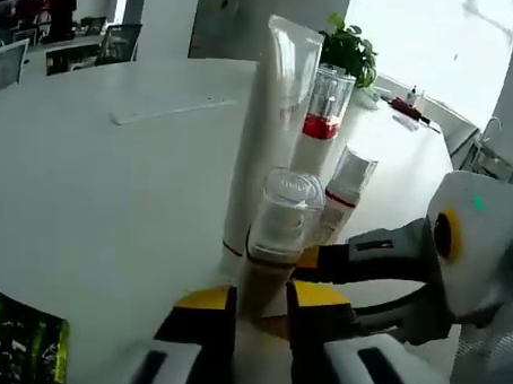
Prompt: Pick the nearer of the red-collared bottle seen at x=316, y=118 and the tall white tube.
Response: tall white tube

Prompt: open gripper how much for the pump bottle seen at x=278, y=241 in metres?
Response: 0.030

Prompt: I'm wondering how far the small spray bottle seen at x=346, y=191 is from the tall white tube seen at x=266, y=134. Give it in metres.
Response: 0.084

Prompt: Can you measure the pump bottle seen at x=278, y=241 to the red-collared bottle seen at x=316, y=118 in metres?
Response: 0.095

Prompt: Camera-wise, the small spray bottle seen at x=346, y=191 or the pump bottle seen at x=278, y=241, which is closer?
Response: pump bottle

